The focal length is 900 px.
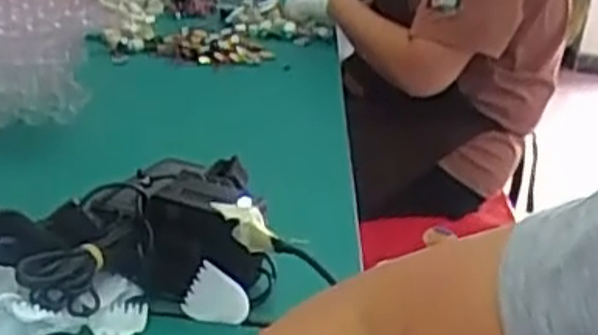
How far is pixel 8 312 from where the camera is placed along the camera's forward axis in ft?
1.87

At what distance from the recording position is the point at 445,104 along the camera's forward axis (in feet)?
4.88

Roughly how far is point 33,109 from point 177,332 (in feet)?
1.23

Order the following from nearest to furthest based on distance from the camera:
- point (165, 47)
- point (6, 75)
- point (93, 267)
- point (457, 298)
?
point (457, 298) < point (93, 267) < point (6, 75) < point (165, 47)

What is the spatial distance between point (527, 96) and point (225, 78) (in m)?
0.51

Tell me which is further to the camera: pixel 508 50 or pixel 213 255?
pixel 508 50

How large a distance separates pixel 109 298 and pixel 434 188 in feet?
3.26

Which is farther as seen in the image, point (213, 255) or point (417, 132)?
point (417, 132)

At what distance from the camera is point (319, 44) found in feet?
5.26

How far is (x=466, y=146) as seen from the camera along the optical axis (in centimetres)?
153.9

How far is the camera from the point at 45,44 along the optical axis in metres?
0.88

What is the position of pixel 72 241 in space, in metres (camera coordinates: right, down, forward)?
(-0.156, 0.051, 0.617)

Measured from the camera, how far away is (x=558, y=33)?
1548mm

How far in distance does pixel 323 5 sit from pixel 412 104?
28.8 centimetres

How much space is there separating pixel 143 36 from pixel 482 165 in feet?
2.03

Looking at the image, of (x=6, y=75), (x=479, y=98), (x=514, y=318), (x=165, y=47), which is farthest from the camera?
(x=479, y=98)

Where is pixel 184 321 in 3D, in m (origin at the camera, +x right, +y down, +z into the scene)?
(-0.080, 0.108, 0.629)

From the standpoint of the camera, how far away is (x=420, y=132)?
1478 millimetres

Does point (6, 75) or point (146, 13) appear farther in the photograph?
point (146, 13)

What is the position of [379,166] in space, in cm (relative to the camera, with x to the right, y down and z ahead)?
(13.0, -0.1, 146.9)

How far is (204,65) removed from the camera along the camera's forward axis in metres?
1.34

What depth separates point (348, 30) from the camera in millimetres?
1604

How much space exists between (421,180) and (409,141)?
0.283 ft
